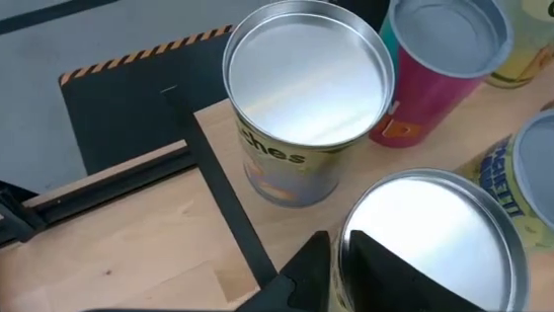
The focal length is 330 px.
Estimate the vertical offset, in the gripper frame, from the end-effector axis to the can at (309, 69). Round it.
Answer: up by 2 inches
